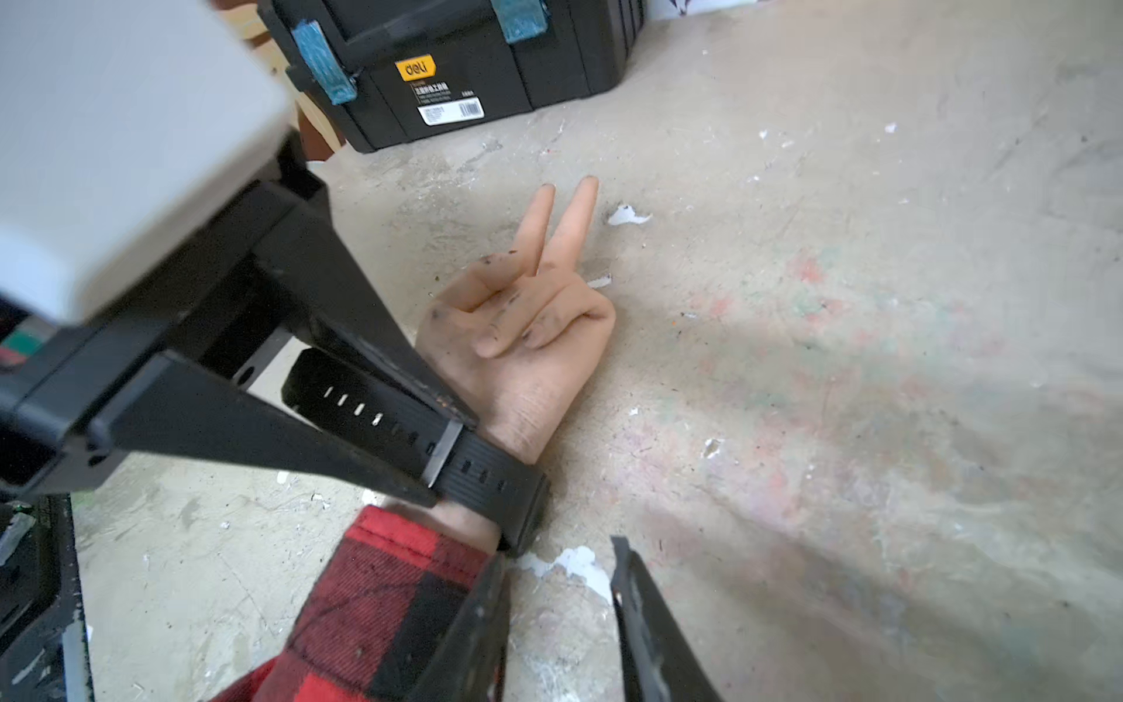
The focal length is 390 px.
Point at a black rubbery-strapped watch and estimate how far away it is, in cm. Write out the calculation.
Pixel: (360, 408)
Opposite edges: (297, 361), (539, 522)
Size in pixels = √((539 - 297)² + (522 - 361)²) = 291 px
Physical size ≈ 10.6 cm
Distance = focal length · physical size / size in pixels = 390 · 10.6 / 291 = 14.2 cm
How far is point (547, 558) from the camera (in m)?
0.167
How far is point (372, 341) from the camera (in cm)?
11.6
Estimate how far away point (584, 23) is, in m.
0.358
